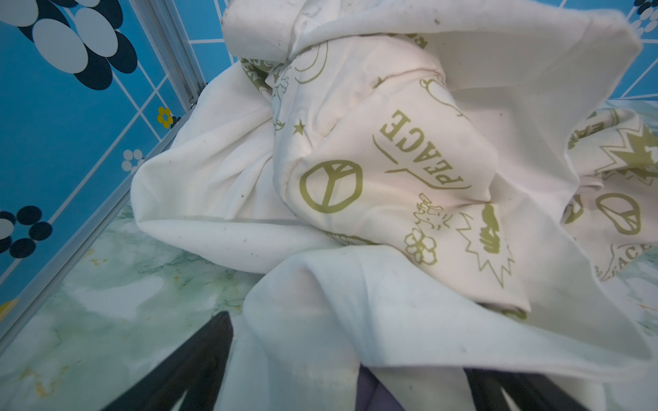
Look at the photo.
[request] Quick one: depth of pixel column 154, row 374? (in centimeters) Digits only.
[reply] 6.1
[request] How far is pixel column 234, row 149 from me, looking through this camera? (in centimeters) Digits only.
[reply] 21.1
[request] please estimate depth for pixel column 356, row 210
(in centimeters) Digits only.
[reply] 10.5
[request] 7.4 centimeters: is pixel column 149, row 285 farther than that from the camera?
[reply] yes
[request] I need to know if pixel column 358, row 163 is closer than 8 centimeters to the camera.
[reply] no
